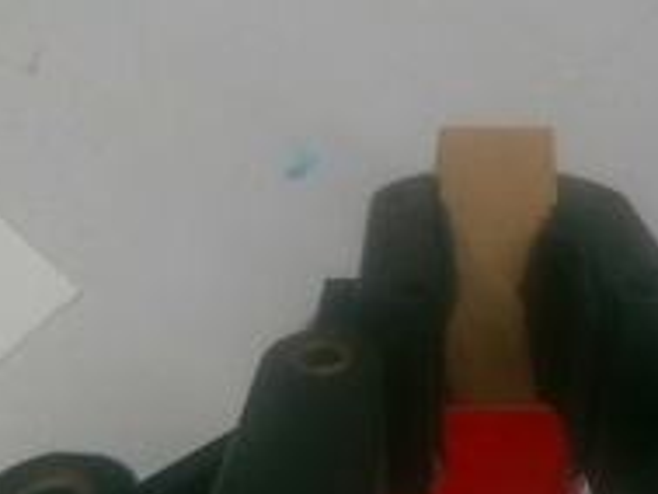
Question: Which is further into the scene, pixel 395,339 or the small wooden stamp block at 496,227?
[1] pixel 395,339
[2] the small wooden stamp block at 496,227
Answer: 2

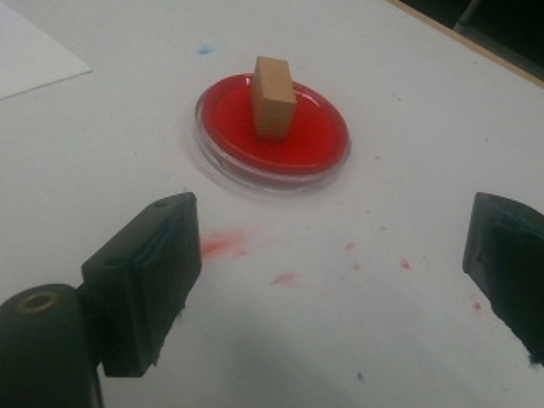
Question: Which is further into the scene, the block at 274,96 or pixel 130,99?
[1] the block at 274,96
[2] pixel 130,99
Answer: 2

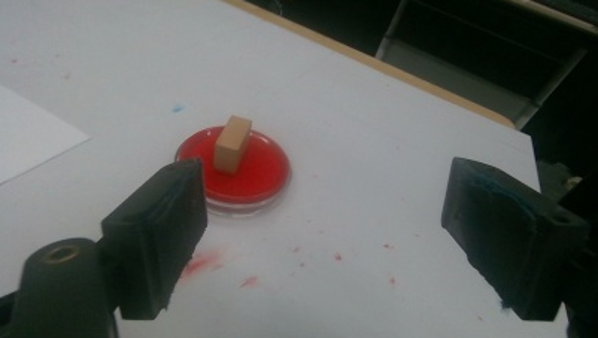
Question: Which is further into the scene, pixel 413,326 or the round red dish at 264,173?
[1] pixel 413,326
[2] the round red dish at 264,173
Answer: 2

